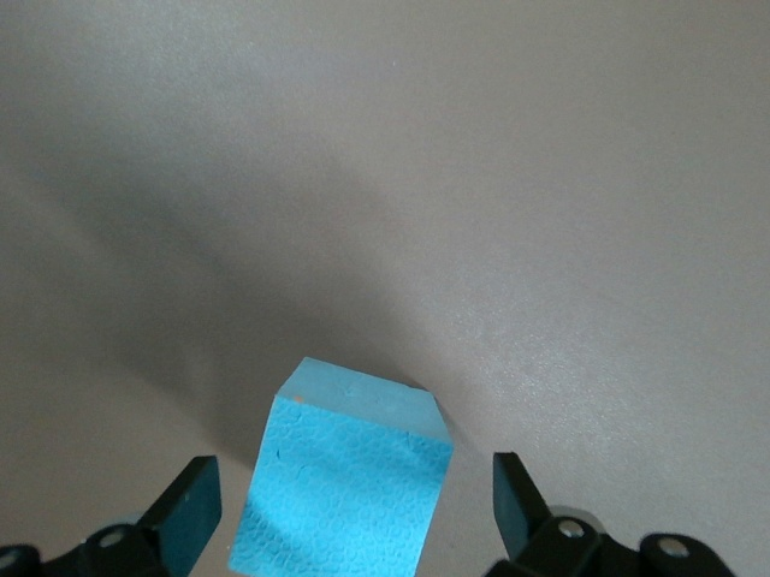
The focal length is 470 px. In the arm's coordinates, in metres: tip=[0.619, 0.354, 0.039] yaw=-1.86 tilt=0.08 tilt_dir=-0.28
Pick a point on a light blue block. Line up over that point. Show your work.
Light blue block: pixel (356, 450)
Where the gripper would land: (357, 459)
Error right in the picture ≈ 0.001 m
Error up in the picture ≈ 0.010 m
Picture right, in the arm's axes = (cos(yaw), sin(yaw)) = (cos(-1.86), sin(-1.86)) = (-0.285, -0.958)
Picture up, in the arm's axes = (-sin(yaw), cos(yaw)) = (0.958, -0.285)
Move = error right × picture right + error up × picture up = 0.001 × (-0.285, -0.958) + 0.010 × (0.958, -0.285) = (0.009, -0.004) m
Goal = tip + move = (0.619, 0.354) + (0.009, -0.004) = (0.628, 0.350) m
Length of the move = √(0.009² + (-0.004)²) = 0.010 m
Already lined up (within 0.02 m)? 0.010 < 0.02, so yes
